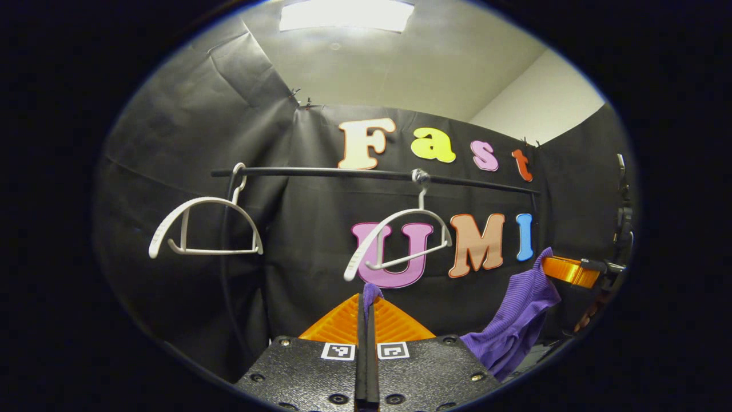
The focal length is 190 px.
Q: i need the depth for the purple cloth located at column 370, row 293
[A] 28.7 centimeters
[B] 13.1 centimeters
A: B
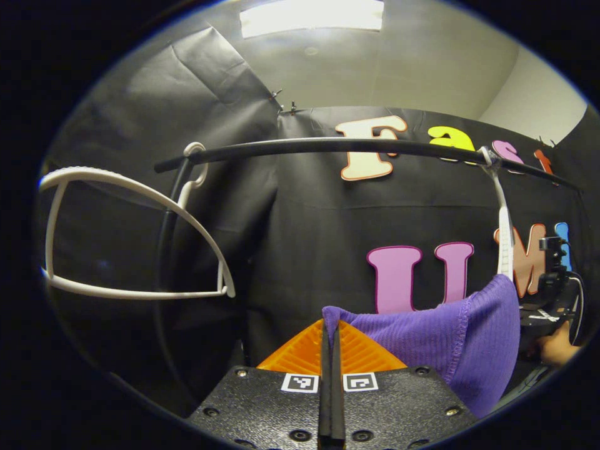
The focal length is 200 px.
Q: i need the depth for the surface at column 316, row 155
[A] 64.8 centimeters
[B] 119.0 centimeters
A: A
